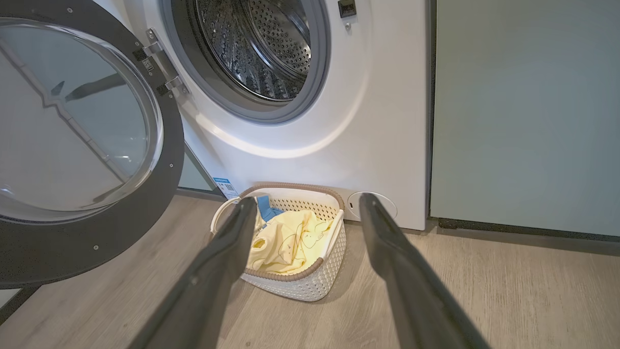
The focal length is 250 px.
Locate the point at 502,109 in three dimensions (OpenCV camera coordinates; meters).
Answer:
(0.255, -0.086, 0.324)

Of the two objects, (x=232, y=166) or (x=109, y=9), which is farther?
(x=232, y=166)

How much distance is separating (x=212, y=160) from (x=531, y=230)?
2.411ft

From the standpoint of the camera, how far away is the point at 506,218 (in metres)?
0.445

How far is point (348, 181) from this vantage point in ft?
1.758

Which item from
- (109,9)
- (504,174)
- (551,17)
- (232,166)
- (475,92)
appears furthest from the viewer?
(232,166)

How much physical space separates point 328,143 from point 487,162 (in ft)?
0.864

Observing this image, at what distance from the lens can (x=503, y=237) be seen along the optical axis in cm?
52.4

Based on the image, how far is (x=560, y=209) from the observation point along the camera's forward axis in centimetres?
39.1

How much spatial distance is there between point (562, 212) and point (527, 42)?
11.80 inches

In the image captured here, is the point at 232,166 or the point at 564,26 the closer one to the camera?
the point at 564,26

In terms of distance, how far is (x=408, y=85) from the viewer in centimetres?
34.8

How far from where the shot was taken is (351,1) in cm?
31.7

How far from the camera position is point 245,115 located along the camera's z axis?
54.5 cm

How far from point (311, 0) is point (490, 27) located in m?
0.222

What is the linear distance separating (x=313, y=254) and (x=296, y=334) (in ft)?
0.514

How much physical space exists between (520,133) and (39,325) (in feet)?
4.290

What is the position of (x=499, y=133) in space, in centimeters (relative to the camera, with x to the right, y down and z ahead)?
(26.8, -5.8, 34.7)

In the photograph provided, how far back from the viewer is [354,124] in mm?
430

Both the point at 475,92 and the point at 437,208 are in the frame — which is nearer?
the point at 475,92

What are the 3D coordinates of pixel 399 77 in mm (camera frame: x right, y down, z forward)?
(125, -135, 346)

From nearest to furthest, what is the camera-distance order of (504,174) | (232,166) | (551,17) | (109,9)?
(551,17) → (504,174) → (109,9) → (232,166)

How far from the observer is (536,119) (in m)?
0.316
